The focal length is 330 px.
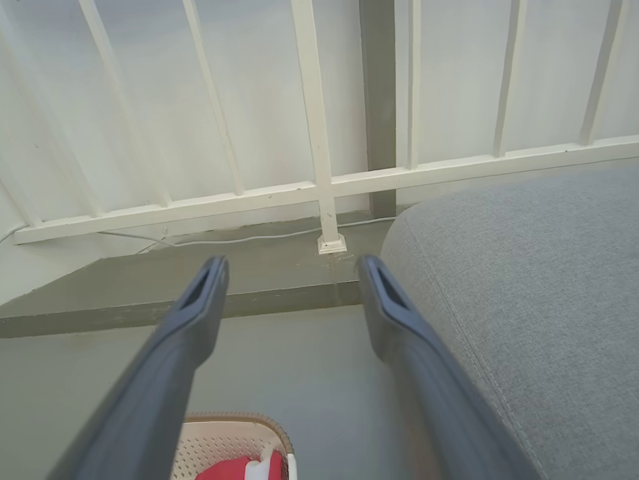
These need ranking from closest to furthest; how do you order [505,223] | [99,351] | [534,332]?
1. [534,332]
2. [505,223]
3. [99,351]

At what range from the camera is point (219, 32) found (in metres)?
0.773

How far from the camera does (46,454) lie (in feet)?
1.720

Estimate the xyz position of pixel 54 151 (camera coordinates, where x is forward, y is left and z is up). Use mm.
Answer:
(773, 696, 234)

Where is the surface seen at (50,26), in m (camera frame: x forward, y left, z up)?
(0.704, 0.657, 0.528)

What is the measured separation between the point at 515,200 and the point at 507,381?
0.783 feet

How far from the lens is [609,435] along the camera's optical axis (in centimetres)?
19.9

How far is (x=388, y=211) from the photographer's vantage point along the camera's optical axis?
976mm

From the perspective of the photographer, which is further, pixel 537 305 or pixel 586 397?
pixel 537 305

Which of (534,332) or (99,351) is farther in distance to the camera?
(99,351)

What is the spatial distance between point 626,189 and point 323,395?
510 mm

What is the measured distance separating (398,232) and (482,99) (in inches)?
24.61

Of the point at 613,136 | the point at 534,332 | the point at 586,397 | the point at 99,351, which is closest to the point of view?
the point at 586,397

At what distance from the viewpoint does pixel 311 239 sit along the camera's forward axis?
893 millimetres

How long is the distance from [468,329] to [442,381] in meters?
0.254

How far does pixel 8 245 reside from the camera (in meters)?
0.760

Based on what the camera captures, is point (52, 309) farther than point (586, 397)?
Yes

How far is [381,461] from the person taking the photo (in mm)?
493

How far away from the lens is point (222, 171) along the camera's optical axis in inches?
37.82

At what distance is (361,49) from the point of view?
2.660 feet

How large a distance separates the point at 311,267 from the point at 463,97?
1.928 feet

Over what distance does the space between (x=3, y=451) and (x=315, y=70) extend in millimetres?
942

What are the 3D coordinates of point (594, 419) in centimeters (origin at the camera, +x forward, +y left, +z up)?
(20.9, -16.5, -10.8)
